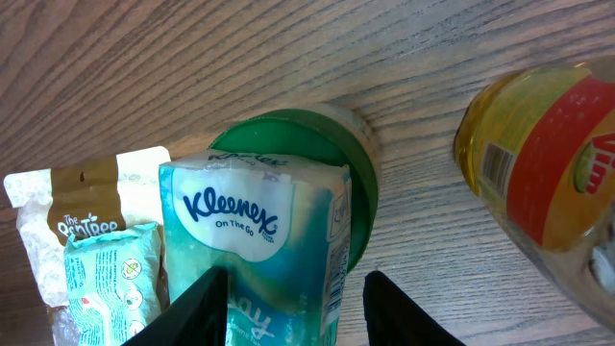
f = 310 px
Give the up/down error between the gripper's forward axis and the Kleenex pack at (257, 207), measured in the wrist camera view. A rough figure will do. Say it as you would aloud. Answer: one inch up
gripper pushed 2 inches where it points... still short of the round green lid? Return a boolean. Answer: false
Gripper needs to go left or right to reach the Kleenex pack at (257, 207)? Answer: left
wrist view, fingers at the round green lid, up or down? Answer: up
